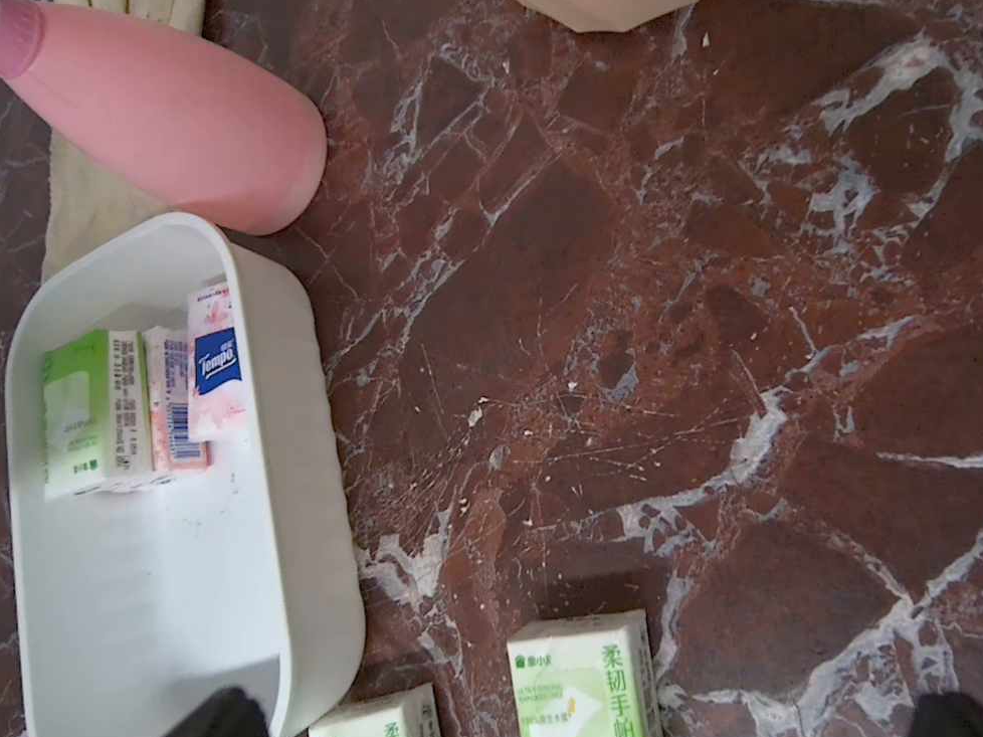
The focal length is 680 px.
Is the green packet located at (578, 663) found to the left or right of the pink spray bottle located at (202, 131) in this wrist-cam image?
right
To bring the pink spray bottle located at (202, 131) over to the green packet located at (578, 663), does the robot need to move it down or up in the image?
down
